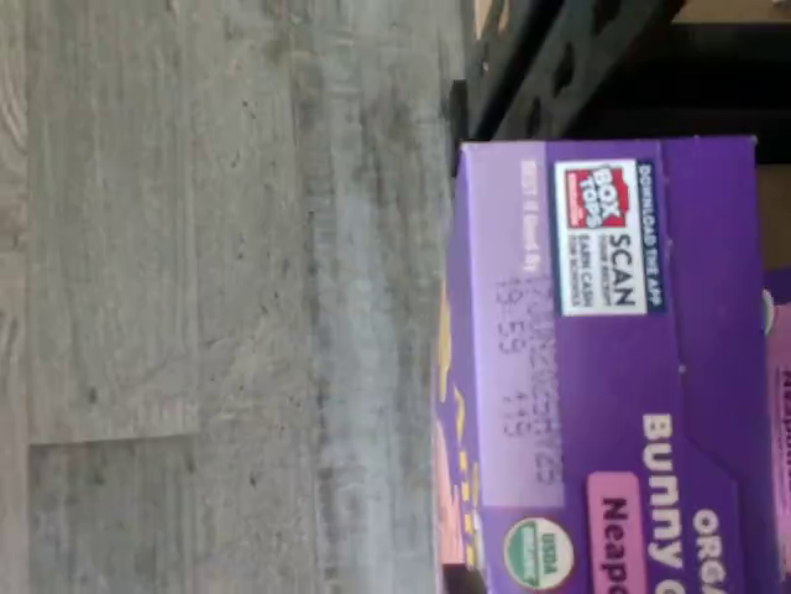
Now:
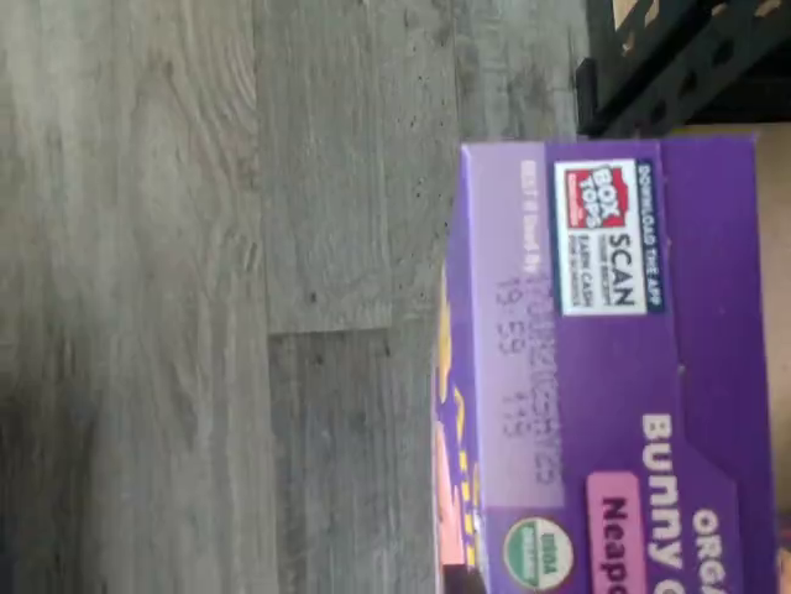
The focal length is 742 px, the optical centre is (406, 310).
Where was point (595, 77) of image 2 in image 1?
[465, 102]
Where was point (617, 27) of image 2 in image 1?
[478, 35]
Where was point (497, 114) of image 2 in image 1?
[347, 151]
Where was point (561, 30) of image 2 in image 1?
[431, 44]
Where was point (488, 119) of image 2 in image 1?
[335, 157]
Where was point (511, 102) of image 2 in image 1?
[364, 135]
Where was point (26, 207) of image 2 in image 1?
out of view
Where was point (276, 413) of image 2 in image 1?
[35, 553]
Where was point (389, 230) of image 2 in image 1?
[200, 302]
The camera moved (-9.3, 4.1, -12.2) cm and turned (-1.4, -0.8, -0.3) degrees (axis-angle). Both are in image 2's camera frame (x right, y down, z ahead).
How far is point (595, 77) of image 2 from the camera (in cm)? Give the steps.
Match in image 1: (465, 102)
Lens distortion: small
With the camera's turn undone = (465, 102) rotated by (1.4, 0.8, 0.3) degrees = (477, 82)
Parallax in x = 477 - 595 = -118 px
Pixels from centre = 477 - 406 = 71 px
Depth = (focal length · move right - pixels from centre · move ahead) / parallax = (742 · (-9.3) - 71 · (-12.2)) / (-118) = (-6900.6 - (-866.2)) / (-118) = -6034.4 / (-118) = 51.1 cm
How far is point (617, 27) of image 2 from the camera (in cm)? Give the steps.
Match in image 1: (478, 35)
Lens distortion: small
With the camera's turn undone = (478, 35) rotated by (1.4, 0.8, 0.3) degrees = (491, 14)
Parallax in x = 491 - 617 = -126 px
Pixels from centre = 491 - 406 = 85 px
Depth = (focal length · move right - pixels from centre · move ahead) / parallax = (742 · (-9.3) - 85 · (-12.2)) / (-126) = (-6900.6 - (-1037)) / (-126) = -5863.6 / (-126) = 46.5 cm
